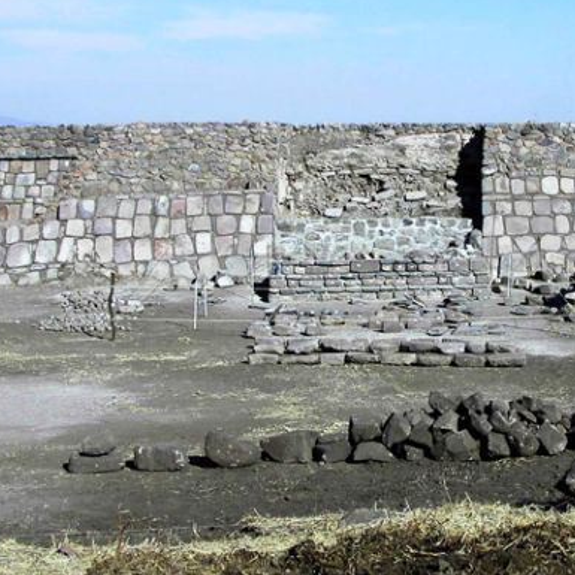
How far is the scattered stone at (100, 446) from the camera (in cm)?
967.2
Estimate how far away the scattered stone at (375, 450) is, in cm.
939.1
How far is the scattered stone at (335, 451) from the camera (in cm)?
944.5
